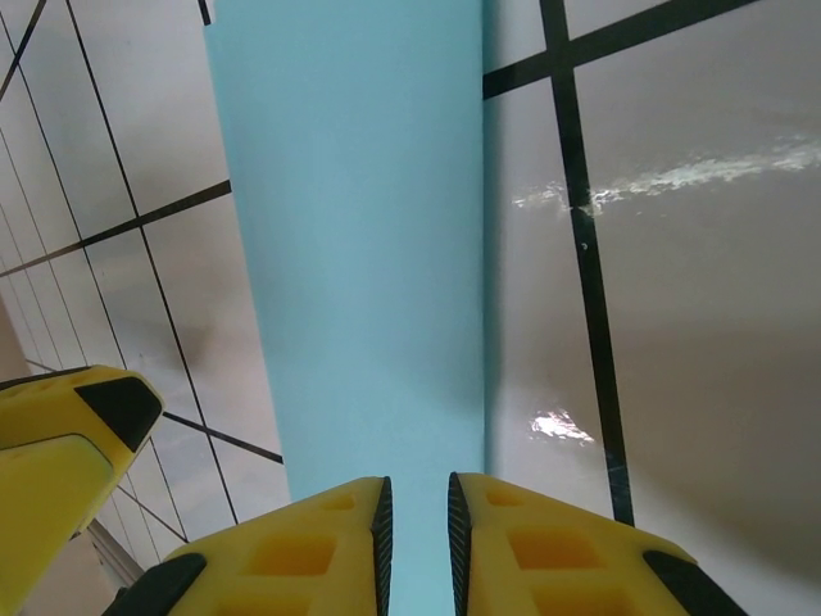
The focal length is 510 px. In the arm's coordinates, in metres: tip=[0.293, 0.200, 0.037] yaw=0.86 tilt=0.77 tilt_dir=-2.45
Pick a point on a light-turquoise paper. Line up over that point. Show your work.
Light-turquoise paper: at (349, 102)
Where the gripper would land: (504, 438)
Offset right in the picture ≈ -0.041 m
Offset up in the picture ≈ 0.070 m
Picture right, in the arm's axes = (cos(yaw), sin(yaw)) = (cos(0.86), sin(0.86)) = (0.652, 0.758)
Picture up, in the arm's axes = (-sin(yaw), cos(yaw)) = (-0.758, 0.652)
Move = offset right × picture right + offset up × picture up = -0.041 × (0.652, 0.758) + 0.070 × (-0.758, 0.652) = (-0.080, 0.015) m
New position = tip + move = (0.293, 0.200) + (-0.080, 0.015) = (0.213, 0.215) m
Distance to move = √((-0.080)² + 0.015²) = 0.081 m
Already lined up (within 0.02 m)? 0.081 ≥ 0.02, so no
